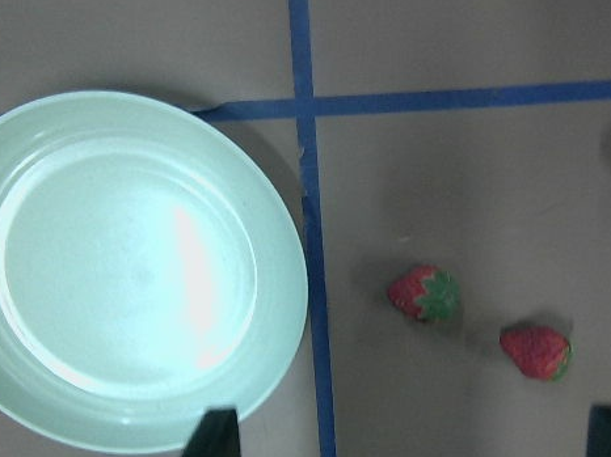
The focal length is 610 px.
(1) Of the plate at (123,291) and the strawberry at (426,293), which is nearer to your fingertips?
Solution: The strawberry is closer.
